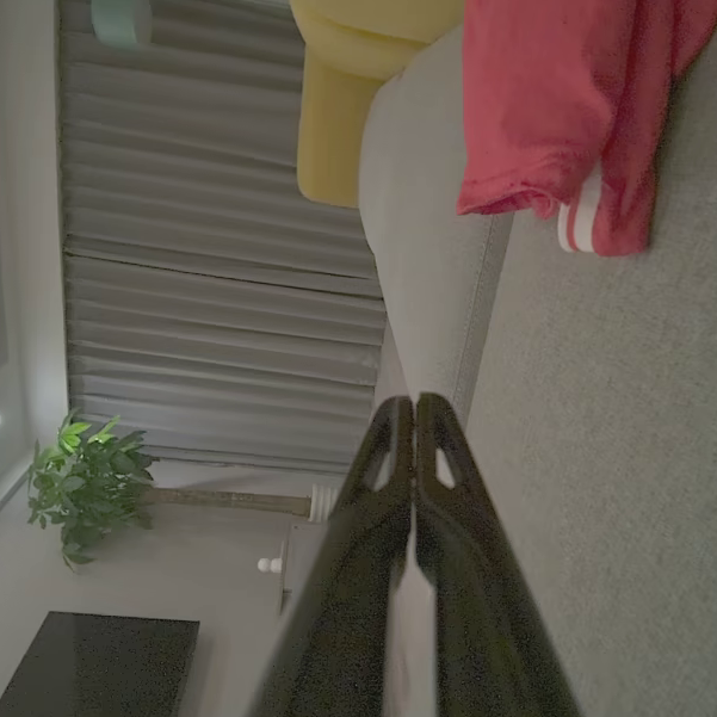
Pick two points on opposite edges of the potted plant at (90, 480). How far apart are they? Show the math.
Actual size ≈ 78.0 cm
Endpoints: (90, 422), (90, 561)
Apparent size = 561 − 422 = 139 px
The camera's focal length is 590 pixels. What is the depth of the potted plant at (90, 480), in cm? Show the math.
Depth = focal length × actual size / apparent size = 590 × 78.0 / 139 = 331.1 cm
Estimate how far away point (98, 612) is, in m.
2.909
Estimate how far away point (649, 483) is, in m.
0.192
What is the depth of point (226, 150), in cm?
343.8
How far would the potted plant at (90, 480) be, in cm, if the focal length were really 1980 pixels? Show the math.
Depth = focal length × actual size / apparent size = 1980 × 78.0 / 139 = 1111.1 cm
